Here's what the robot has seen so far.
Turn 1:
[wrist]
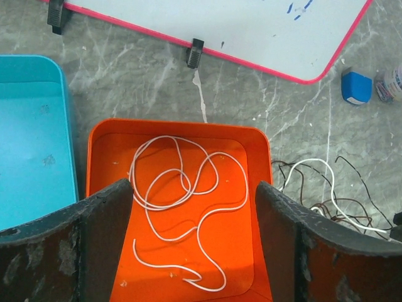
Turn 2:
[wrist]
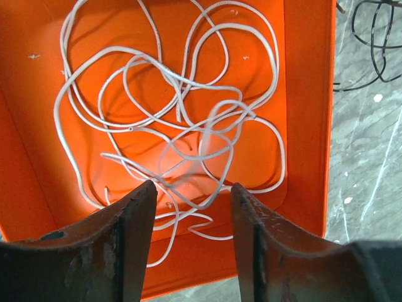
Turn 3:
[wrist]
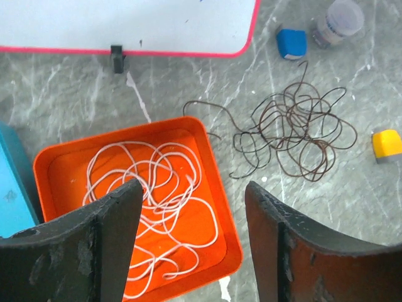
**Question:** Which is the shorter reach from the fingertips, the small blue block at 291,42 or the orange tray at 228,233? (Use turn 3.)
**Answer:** the orange tray

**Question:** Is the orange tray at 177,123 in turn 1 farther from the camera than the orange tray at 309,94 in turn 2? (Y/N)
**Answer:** Y

